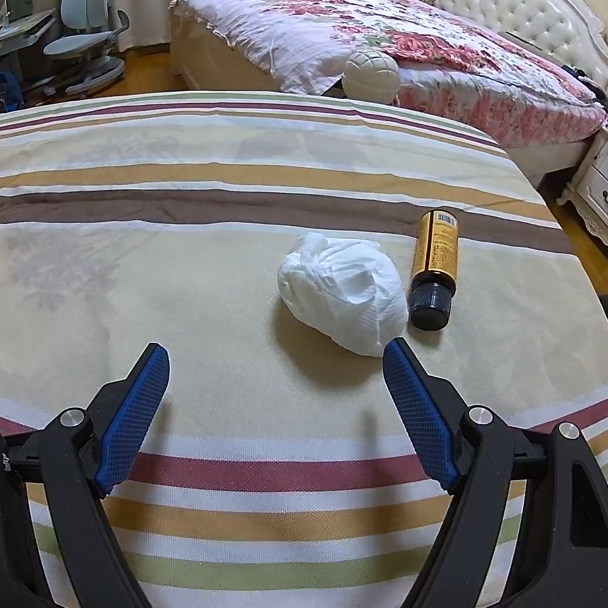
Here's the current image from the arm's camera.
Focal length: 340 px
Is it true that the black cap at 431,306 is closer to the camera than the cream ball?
yes

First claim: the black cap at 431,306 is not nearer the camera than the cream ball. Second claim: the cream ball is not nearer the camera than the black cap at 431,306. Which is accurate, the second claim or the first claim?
the second claim

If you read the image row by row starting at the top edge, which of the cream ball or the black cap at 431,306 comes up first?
the cream ball

